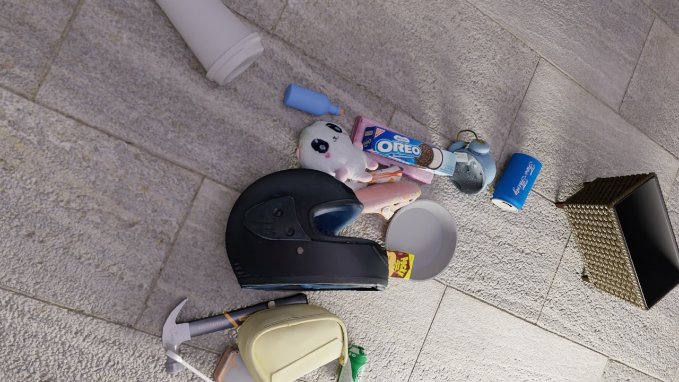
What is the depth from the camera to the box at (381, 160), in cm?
114.9
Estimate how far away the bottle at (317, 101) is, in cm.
105.7
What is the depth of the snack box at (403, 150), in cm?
111.1
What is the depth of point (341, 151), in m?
0.983
